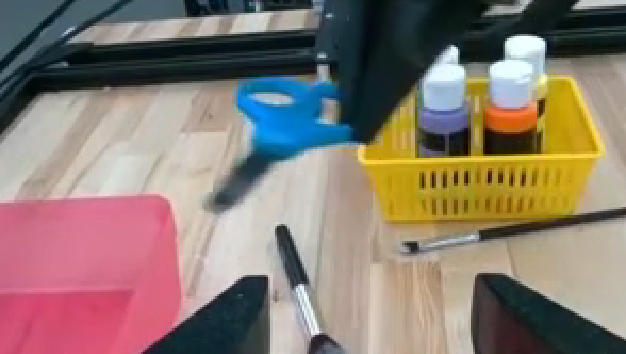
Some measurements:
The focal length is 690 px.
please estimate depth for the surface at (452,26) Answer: about 25.3 centimetres
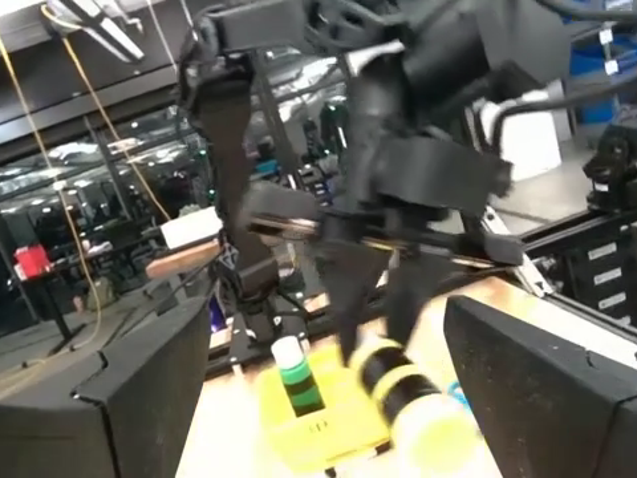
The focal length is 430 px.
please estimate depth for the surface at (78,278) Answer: about 419.1 centimetres
